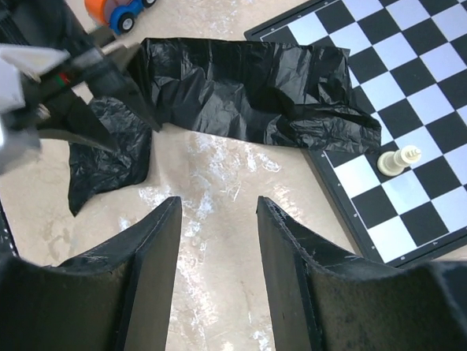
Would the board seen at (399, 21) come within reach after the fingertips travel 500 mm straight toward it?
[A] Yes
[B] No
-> A
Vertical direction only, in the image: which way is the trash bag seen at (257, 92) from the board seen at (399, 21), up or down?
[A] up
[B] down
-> B
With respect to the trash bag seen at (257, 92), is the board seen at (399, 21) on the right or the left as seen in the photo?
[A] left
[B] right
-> B
